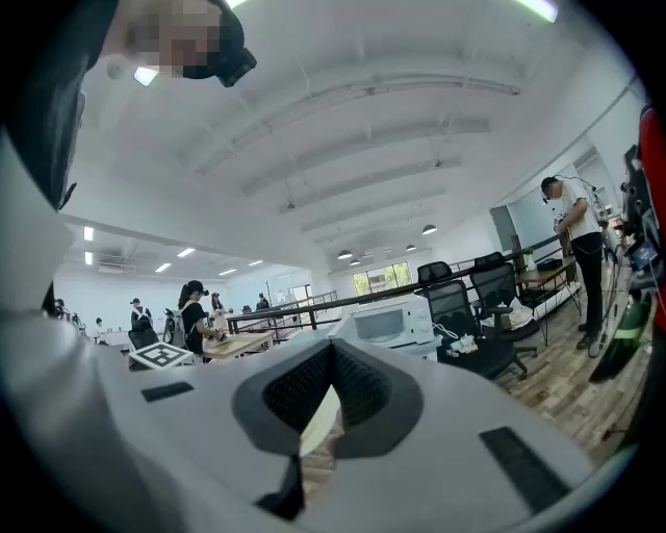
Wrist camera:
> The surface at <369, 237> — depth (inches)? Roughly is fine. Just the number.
239
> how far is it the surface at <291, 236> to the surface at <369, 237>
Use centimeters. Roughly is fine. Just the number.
299
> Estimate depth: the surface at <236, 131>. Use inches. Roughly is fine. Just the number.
60
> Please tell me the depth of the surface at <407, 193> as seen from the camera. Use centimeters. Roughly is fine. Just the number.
456
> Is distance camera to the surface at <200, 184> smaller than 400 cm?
Yes
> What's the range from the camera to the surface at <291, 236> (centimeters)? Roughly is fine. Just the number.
502
